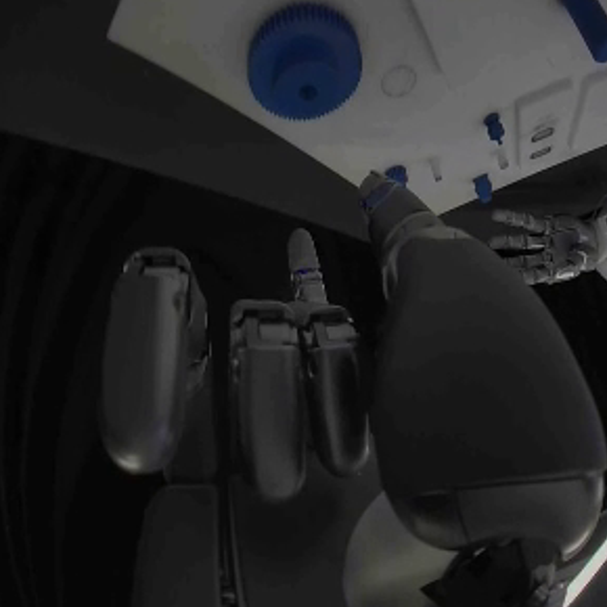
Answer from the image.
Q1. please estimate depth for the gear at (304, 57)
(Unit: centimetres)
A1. 11.1 centimetres or so.

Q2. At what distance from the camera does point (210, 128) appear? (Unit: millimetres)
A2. It's about 175 millimetres away.

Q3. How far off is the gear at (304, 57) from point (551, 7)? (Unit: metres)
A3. Somewhere around 0.132 metres.

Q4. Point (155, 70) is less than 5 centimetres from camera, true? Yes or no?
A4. no

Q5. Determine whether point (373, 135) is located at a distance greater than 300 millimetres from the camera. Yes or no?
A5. no

